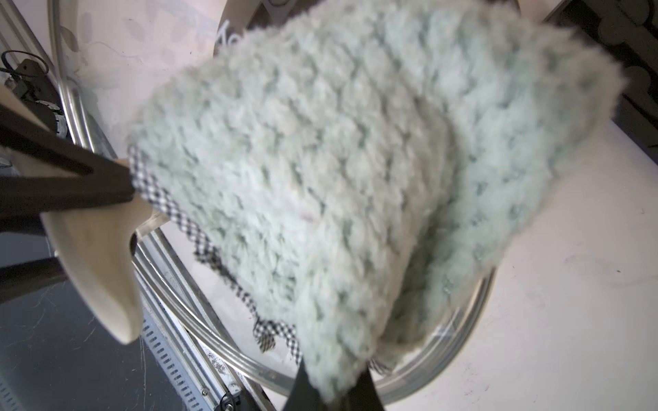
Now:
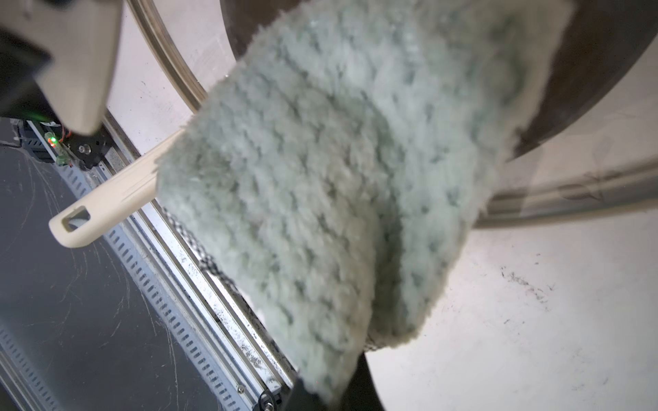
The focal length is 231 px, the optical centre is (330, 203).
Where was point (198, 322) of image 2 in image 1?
[171, 331]
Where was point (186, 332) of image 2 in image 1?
[158, 340]
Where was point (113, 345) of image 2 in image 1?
[85, 350]
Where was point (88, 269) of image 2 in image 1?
hidden
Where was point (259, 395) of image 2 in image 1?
[221, 397]
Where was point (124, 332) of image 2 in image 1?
[98, 338]
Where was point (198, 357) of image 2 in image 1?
[168, 363]
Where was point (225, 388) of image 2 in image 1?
[190, 391]
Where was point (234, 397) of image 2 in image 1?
[198, 399]
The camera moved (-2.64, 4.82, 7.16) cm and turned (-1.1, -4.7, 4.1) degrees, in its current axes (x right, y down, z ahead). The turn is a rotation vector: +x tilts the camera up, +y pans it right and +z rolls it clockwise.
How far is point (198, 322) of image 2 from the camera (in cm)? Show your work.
In image 1: (171, 331)
Lens distortion: small, but non-square pixels can throw off triangulation
Estimated depth ≈ 34.2 cm
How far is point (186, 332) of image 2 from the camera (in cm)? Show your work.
In image 1: (158, 340)
Lens distortion: small, but non-square pixels can throw off triangulation
Estimated depth ≈ 35.1 cm
